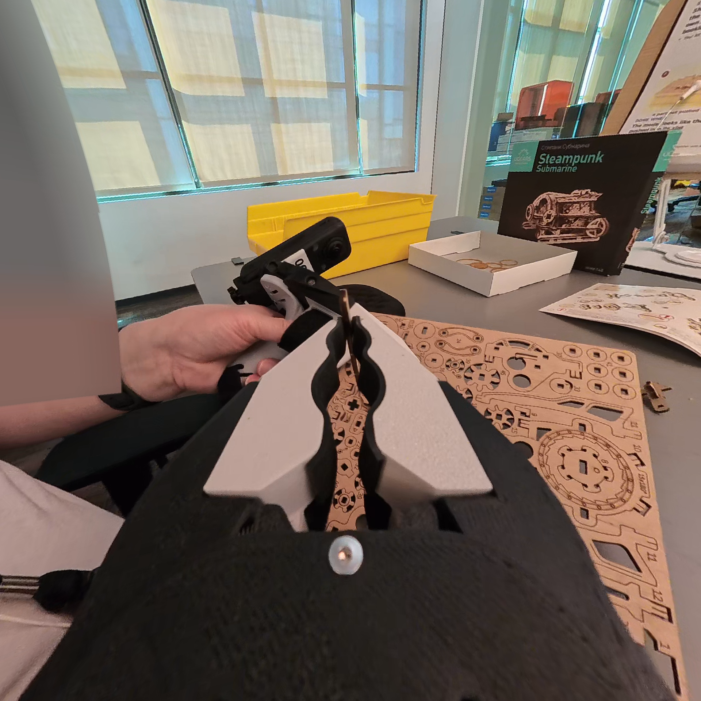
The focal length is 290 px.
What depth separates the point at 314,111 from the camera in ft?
8.343

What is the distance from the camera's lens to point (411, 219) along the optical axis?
1.671 ft

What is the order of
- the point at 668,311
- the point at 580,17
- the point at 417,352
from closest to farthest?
the point at 417,352 → the point at 668,311 → the point at 580,17

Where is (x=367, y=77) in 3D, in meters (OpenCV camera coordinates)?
(0.152, -2.452, 2.638)

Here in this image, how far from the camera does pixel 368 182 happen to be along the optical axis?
2988 millimetres

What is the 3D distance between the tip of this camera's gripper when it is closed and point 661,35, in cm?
64.1

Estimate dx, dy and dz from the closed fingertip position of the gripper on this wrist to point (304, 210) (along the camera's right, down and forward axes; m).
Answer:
(-0.092, -0.275, 0.450)

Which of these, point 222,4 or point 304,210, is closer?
point 304,210

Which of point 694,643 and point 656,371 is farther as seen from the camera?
point 656,371

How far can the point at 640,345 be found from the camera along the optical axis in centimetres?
28.2

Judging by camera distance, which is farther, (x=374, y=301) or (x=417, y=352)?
(x=374, y=301)

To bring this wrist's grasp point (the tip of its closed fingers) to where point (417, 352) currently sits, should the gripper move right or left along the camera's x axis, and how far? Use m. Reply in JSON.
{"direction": "right", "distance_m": 0.049}

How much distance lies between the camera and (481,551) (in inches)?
2.00

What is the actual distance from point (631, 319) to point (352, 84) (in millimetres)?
3284

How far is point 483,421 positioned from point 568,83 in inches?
180.26

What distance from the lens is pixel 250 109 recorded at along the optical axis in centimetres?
230.9

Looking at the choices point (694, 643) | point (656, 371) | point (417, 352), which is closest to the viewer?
point (694, 643)

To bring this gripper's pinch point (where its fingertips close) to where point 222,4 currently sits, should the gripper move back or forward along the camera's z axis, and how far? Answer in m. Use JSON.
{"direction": "forward", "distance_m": 1.848}

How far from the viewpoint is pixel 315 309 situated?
9.09 inches

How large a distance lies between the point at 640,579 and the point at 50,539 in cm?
29.7

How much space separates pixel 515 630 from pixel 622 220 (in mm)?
531

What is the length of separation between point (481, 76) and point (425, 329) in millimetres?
3901

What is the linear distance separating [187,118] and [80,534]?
9.353ft

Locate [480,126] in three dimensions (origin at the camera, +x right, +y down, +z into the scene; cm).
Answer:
(133.1, -228.6, 300.7)

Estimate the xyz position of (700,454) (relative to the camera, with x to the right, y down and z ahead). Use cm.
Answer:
(21.9, 6.5, 18.4)

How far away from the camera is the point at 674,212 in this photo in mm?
4168

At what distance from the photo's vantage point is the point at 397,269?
511 mm
